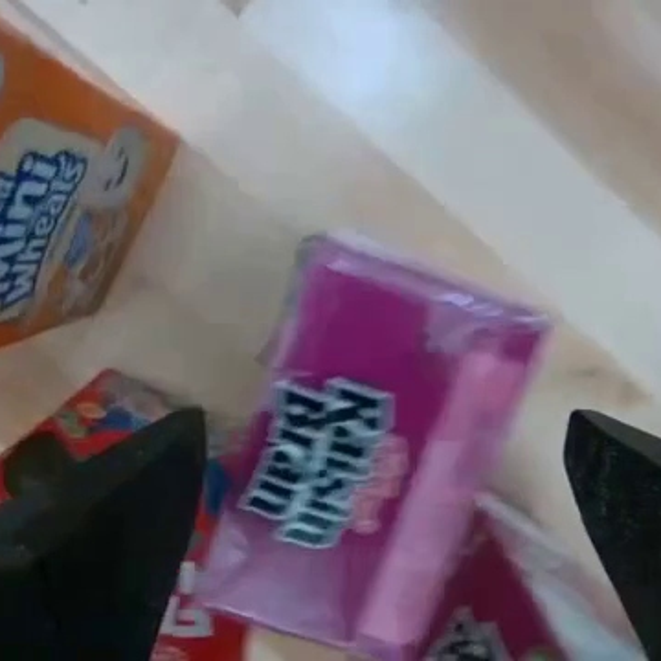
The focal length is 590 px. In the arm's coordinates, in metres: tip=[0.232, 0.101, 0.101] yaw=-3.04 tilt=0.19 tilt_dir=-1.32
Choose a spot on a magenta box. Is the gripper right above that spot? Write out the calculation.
Magenta box: pixel (403, 364)
Where the gripper would land: (386, 434)
Gap right in the image: about 0.003 m
Gap up in the image: about 0.015 m
Image right, in the arm's axes = (cos(yaw), sin(yaw)) = (cos(-3.04), sin(-3.04)) = (-0.995, -0.101)
Image up, in the arm's axes = (-sin(yaw), cos(yaw)) = (0.101, -0.995)
Move = gap right * image right + gap up * image up = 0.003 * (-0.995, -0.101) + 0.015 * (0.101, -0.995) = (-0.001, -0.015) m
Target = tip + move = (0.232, 0.101) + (-0.001, -0.015) = (0.231, 0.086) m
Length of the move = sqrt((-0.001)^2 + (-0.015)^2) = 0.015 m
Lined up (within 0.02 m)? 0.015 < 0.02, so yes
